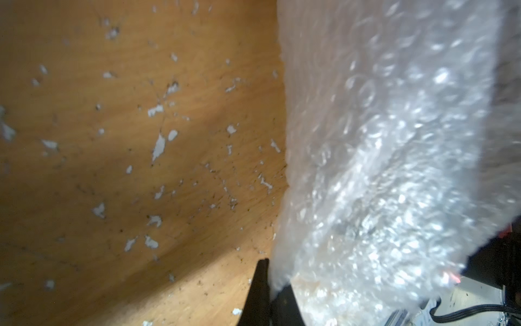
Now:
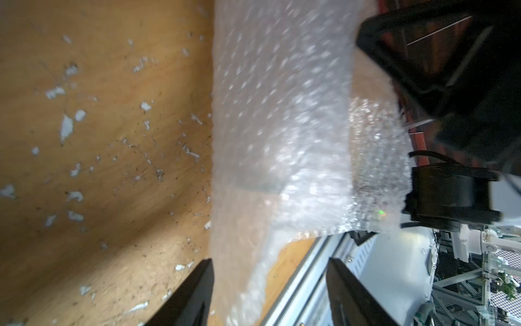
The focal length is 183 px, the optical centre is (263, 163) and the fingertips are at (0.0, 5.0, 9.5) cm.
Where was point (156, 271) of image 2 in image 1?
[214, 313]
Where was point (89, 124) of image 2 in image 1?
[178, 145]
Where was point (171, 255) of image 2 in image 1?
[230, 296]
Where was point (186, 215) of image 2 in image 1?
[250, 252]
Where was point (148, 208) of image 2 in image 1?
[216, 241]
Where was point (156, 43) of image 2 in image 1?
[250, 64]
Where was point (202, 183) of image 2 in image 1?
[271, 218]
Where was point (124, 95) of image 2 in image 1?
[213, 116]
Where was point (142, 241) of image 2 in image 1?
[206, 277]
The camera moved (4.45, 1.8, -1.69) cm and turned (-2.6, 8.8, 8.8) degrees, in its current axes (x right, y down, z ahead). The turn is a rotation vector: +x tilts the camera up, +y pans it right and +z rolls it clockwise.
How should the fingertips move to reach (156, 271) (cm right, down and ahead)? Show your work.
Same point in image 1: (214, 313)
Lens distortion: small
With the camera's turn undone = (214, 313) rotated by (2.6, -8.8, -8.8) degrees = (209, 314)
Disparity in x = 209 - 156 = 53 px
Pixels from centre = 209 - 263 = -54 px
Depth = (focal length × move right - pixels from centre × move ahead) / disparity = (183 × 4.45 - (-54) × (-1.69)) / 53 = (814.35 - 91.26) / 53 = 723.09 / 53 = 13.6 cm
Right of the camera ≈ -8.0 cm
Down from the camera ≈ 7.6 cm
Offset = (right, down, depth) - fingertips = (-8.0, 7.6, 13.6) - (0.0, 5.0, 9.5) = (-8.0, 2.6, 4.1) cm
Would the fingertips close on that exact spot? no
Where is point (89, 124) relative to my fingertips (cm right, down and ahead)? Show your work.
Same point in image 1: (178, 145)
Lens distortion: small
With the camera's turn undone = (178, 145) rotated by (2.6, -8.8, -8.8) degrees = (138, 151)
Disparity in x = 138 - 89 = 49 px
Pixels from centre = 138 - 263 = -125 px
Depth = (focal length × move right - pixels from centre × move ahead) / disparity = (183 × 4.45 - (-125) × (-1.69)) / 49 = (814.35 - 211.25) / 49 = 603.1 / 49 = 12.3 cm
Right of the camera ≈ -11.8 cm
Down from the camera ≈ -2.5 cm
Offset = (right, down, depth) - fingertips = (-11.8, -2.5, 12.3) - (0.0, 5.0, 9.5) = (-11.8, -7.5, 2.8) cm
Would the fingertips close on that exact spot? no
